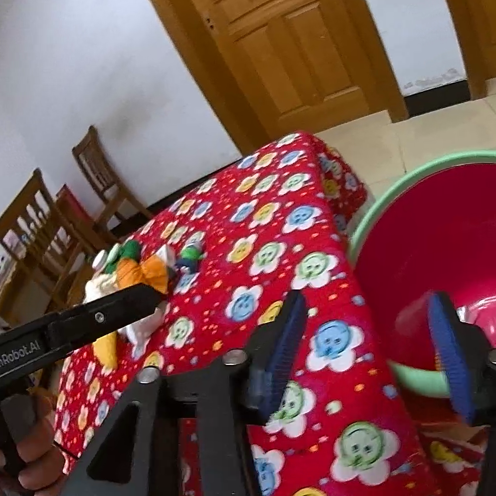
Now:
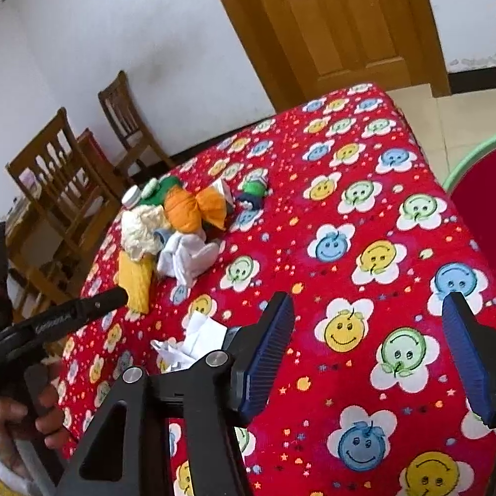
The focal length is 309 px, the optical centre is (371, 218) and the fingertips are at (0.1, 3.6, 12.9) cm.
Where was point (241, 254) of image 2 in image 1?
[180, 315]
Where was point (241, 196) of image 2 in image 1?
[180, 262]
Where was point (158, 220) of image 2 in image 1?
[115, 288]
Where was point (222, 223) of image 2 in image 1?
[164, 287]
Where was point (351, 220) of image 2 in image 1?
[259, 281]
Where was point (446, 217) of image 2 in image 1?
[335, 274]
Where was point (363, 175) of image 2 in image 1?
[273, 236]
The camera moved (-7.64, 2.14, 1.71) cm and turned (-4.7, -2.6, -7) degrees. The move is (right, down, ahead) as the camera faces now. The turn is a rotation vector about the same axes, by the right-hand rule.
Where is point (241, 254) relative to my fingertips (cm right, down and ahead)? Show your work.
Same point in image 1: (180, 315)
Lens distortion: too large to triangulate
Estimated depth ≈ 26.2 cm
Right of the camera ≈ -11.9 cm
Down from the camera ≈ 3.4 cm
Offset = (right, down, depth) − fingertips = (-11.9, 3.4, 26.2) − (0.1, 3.6, 12.9) = (-12.0, -0.2, 13.3) cm
Between the fingers? no
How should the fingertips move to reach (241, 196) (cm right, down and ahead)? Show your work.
Same point in image 1: (180, 262)
Lens distortion: too large to triangulate
Estimated depth ≈ 29.9 cm
Right of the camera ≈ -13.4 cm
Down from the camera ≈ -2.2 cm
Offset = (right, down, depth) − fingertips = (-13.4, -2.2, 29.9) − (0.1, 3.6, 12.9) = (-13.5, -5.8, 17.0) cm
Between the fingers? no
